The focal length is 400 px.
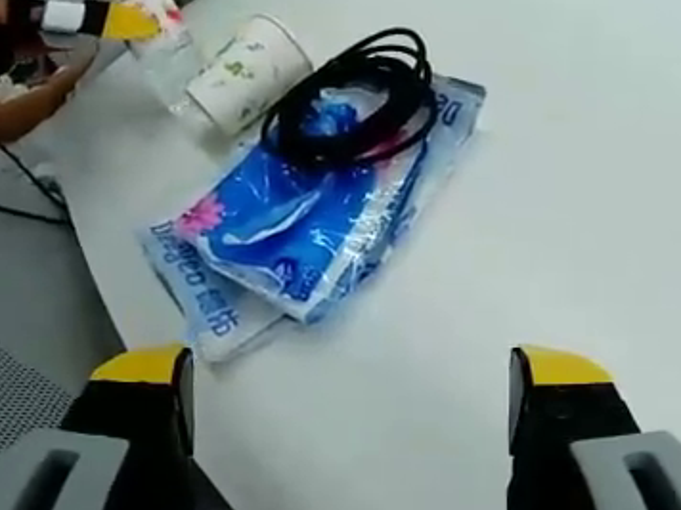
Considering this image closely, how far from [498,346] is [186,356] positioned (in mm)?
133

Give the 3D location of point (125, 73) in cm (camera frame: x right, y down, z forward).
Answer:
(-28.0, -22.1, 42.6)

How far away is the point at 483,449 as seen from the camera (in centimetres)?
15.3

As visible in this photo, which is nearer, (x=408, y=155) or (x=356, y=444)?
(x=356, y=444)

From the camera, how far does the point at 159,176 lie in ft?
0.97

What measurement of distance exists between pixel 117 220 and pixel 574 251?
314mm

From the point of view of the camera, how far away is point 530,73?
240mm

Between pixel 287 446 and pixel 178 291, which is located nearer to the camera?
pixel 287 446

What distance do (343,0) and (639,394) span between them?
16.40 inches

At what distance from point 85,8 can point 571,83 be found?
354 millimetres

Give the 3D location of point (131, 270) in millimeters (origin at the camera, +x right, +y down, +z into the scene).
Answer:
(-145, 16, 257)

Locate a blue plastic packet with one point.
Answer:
[303,212]

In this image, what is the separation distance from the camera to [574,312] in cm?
16.6

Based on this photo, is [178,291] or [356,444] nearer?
[356,444]

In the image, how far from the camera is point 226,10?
0.43m

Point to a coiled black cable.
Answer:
[356, 104]

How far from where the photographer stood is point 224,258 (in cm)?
18.7

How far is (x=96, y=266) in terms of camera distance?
269 mm

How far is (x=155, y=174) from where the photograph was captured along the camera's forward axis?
29.9 cm
